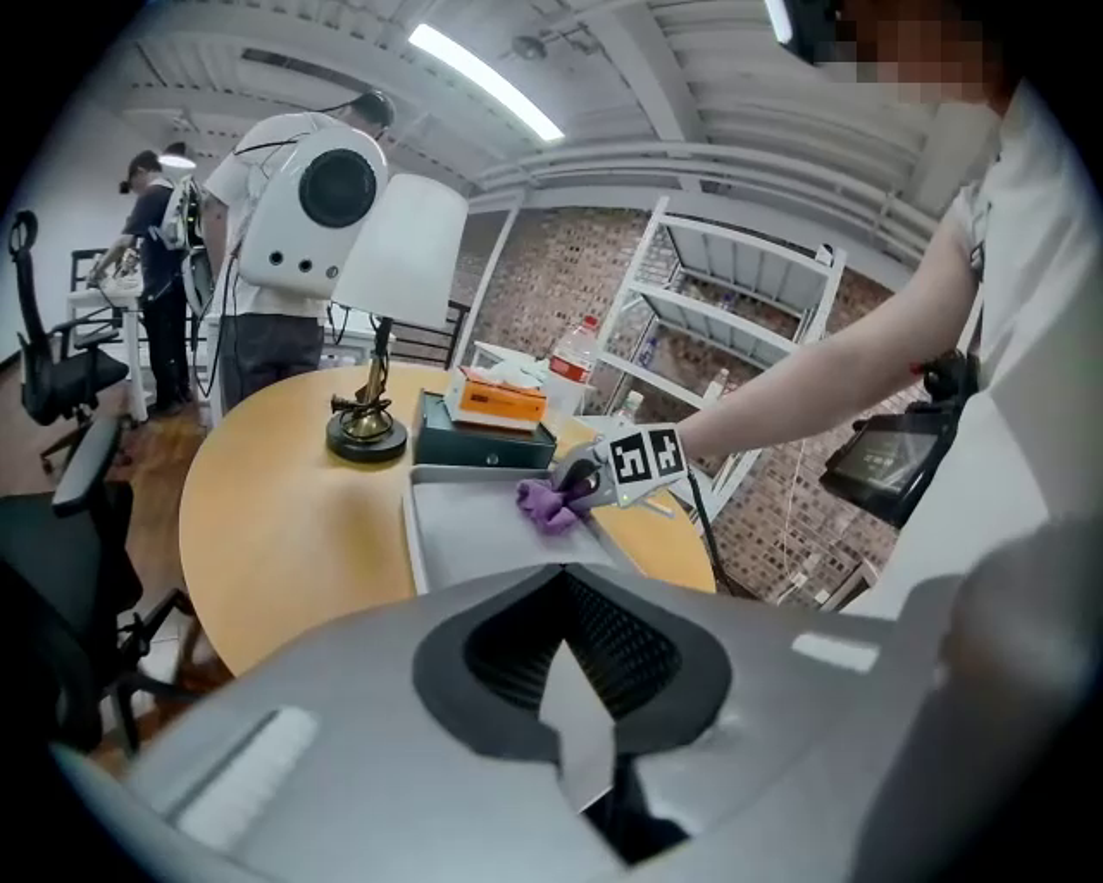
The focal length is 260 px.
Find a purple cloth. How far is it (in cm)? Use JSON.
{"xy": [545, 507], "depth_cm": 37.9}
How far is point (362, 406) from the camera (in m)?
0.374
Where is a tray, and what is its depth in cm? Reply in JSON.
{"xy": [454, 507], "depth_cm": 36.0}
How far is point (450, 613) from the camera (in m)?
0.065
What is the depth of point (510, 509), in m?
0.404
